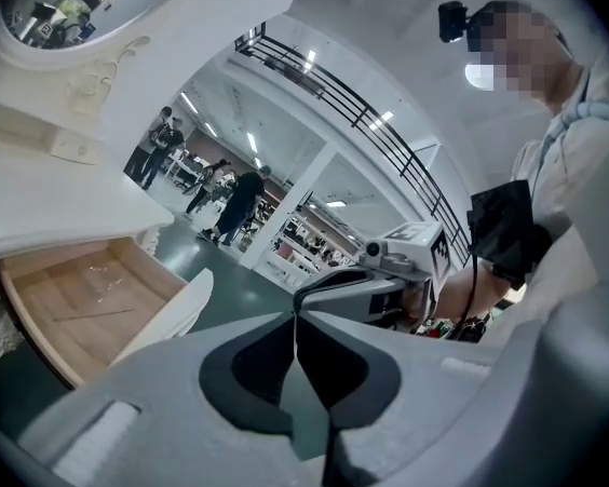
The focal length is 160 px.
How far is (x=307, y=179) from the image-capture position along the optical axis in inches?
90.87

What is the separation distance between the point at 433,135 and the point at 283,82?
3639 millimetres

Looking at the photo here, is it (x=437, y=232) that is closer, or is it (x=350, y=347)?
(x=350, y=347)

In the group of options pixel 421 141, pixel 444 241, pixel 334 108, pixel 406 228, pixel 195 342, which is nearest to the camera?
pixel 195 342

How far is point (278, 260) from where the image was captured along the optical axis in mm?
3408

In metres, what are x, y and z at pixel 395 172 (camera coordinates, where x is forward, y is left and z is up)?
(2.476, -1.596, 1.217)

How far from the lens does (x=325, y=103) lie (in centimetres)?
228.0

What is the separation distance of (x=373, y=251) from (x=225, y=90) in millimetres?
4205

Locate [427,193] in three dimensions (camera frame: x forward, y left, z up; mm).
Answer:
(2920, -2615, 1017)

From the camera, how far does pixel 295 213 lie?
2456 millimetres

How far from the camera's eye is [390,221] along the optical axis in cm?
330.5

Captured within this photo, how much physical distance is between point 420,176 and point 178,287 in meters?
3.927

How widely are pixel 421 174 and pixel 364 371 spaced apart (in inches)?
156.74

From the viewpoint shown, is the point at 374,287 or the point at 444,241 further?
the point at 444,241

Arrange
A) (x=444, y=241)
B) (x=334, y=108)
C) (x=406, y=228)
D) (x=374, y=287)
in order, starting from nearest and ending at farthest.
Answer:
(x=374, y=287)
(x=444, y=241)
(x=406, y=228)
(x=334, y=108)

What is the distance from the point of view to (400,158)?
2.684 meters

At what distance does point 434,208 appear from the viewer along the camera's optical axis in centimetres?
296.5

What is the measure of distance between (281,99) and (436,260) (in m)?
3.017

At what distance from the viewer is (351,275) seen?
0.179m

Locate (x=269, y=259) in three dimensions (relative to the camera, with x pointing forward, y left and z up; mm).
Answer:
(3380, 737, -346)

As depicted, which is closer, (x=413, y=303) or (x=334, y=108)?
(x=413, y=303)

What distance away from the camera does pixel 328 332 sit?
0.259 ft

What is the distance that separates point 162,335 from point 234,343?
0.721 feet
